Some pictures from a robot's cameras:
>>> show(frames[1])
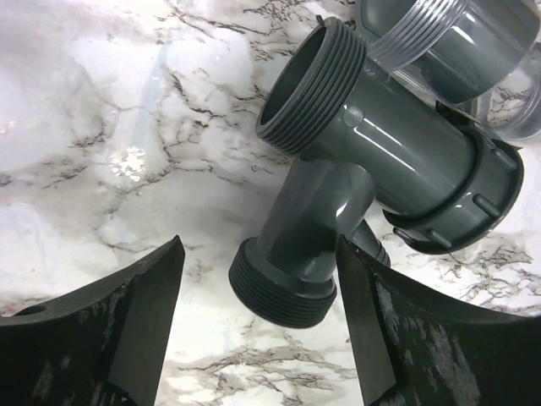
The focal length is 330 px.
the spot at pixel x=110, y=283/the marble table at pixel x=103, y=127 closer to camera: the spot at pixel x=110, y=283
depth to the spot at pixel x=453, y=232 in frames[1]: 14.2 cm
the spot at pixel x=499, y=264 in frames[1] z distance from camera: 25.2 cm
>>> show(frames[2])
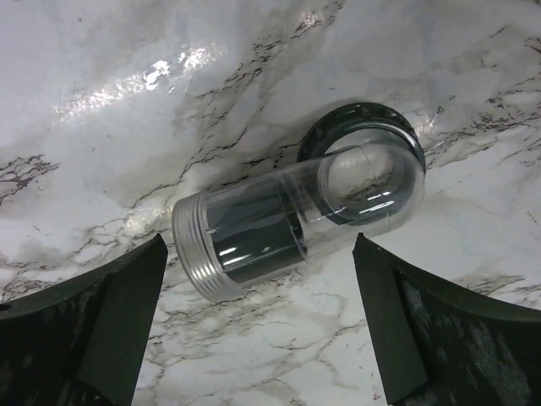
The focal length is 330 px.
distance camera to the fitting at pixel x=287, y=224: 14.7 cm
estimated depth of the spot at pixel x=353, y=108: 16.7 cm
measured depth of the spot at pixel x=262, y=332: 24.8 cm
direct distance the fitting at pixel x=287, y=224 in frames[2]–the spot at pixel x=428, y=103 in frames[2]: 10.2 cm
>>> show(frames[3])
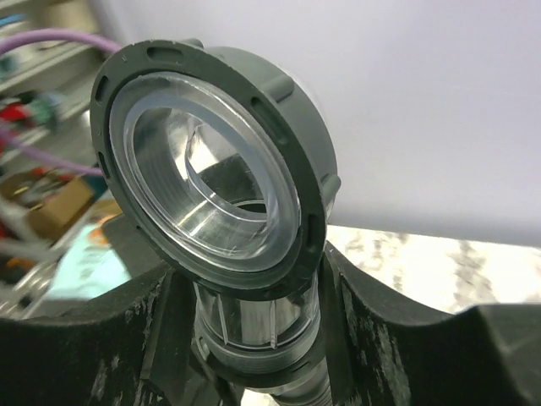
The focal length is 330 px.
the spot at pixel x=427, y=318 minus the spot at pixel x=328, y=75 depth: -50.5 cm
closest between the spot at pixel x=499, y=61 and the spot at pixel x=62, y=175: the spot at pixel x=499, y=61
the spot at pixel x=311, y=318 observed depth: 13.3 cm
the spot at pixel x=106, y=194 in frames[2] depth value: 19.6 cm
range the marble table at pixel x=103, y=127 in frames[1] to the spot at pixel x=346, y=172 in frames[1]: 11.9 cm
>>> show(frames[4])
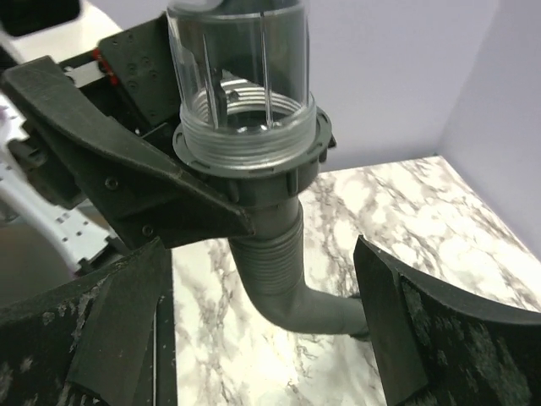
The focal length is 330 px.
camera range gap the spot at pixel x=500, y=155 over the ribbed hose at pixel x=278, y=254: 53.9 cm
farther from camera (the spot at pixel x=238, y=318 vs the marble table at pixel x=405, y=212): the marble table at pixel x=405, y=212
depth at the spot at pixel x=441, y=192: 78.4 cm
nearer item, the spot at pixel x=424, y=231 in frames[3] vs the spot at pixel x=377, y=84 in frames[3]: the spot at pixel x=377, y=84 in frames[3]
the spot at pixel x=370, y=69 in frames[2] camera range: 16.6 cm
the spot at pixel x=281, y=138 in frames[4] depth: 12.1 cm
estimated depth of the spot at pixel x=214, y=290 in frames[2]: 15.7 cm
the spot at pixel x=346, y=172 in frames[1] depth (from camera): 13.4 cm
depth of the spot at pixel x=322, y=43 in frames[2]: 16.1 cm
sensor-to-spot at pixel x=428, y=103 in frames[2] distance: 17.4 cm
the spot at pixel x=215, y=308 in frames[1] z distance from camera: 21.7 cm
